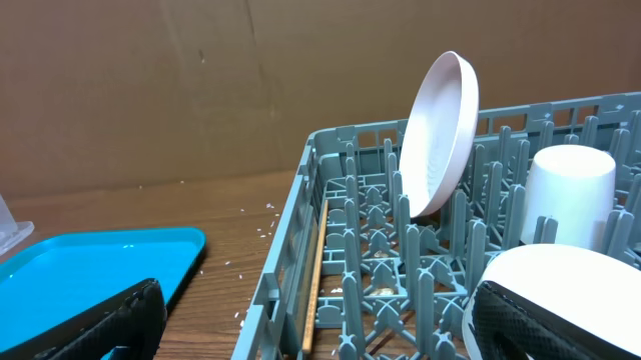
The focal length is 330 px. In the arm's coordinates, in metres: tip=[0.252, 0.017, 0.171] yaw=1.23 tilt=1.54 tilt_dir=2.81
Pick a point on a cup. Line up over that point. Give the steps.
Cup: at (571, 178)
Spot straight below the gripper: below the picture
Error right in the picture ≈ 0.197 m
Error up in the picture ≈ 0.168 m
Picture right, in the arm's axes = (cos(yaw), sin(yaw)) = (cos(1.23), sin(1.23)) = (0.334, 0.942)
Picture up, in the arm's axes = (-sin(yaw), cos(yaw)) = (-0.942, 0.334)
Move = error right · picture right + error up · picture up = 0.197 · (0.334, 0.942) + 0.168 · (-0.942, 0.334) = (-0.092, 0.242) m
Goal = tip + move = (0.252, 0.017) + (-0.092, 0.242) = (0.160, 0.259) m
Length of the move = √((-0.092)² + 0.242²) = 0.259 m
Lined up to begin with (within 0.02 m)? 0.259 ≥ 0.02, so no
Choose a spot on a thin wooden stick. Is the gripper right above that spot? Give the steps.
Thin wooden stick: at (310, 320)
Spot straight below the gripper: below the picture
Error right in the picture ≈ -0.030 m
Error up in the picture ≈ 0.126 m
Picture right, in the arm's axes = (cos(yaw), sin(yaw)) = (cos(1.23), sin(1.23)) = (0.334, 0.942)
Picture up, in the arm's axes = (-sin(yaw), cos(yaw)) = (-0.942, 0.334)
Move = error right · picture right + error up · picture up = -0.030 · (0.334, 0.942) + 0.126 · (-0.942, 0.334) = (-0.129, 0.014) m
Goal = tip + move = (0.252, 0.017) + (-0.129, 0.014) = (0.123, 0.031) m
Length of the move = √((-0.129)² + 0.014²) = 0.130 m
Lined up (within 0.02 m)? 0.130 ≥ 0.02, so no
